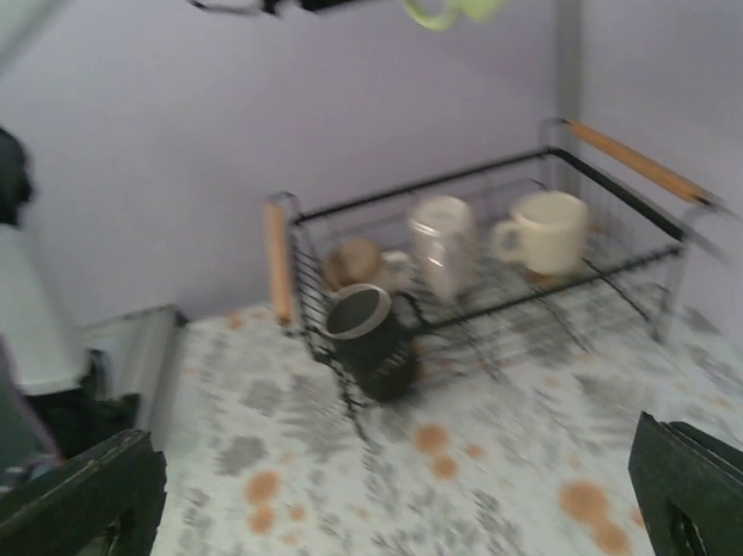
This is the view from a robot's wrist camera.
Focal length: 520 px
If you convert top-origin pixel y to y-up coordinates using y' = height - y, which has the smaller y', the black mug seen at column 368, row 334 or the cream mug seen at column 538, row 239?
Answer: the black mug
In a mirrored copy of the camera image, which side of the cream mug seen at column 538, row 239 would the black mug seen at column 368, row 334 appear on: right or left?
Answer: right
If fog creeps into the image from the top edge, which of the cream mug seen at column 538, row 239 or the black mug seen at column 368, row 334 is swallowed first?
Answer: the cream mug
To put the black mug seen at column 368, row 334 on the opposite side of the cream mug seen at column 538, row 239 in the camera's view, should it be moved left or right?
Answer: right
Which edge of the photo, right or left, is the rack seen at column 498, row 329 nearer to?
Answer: right
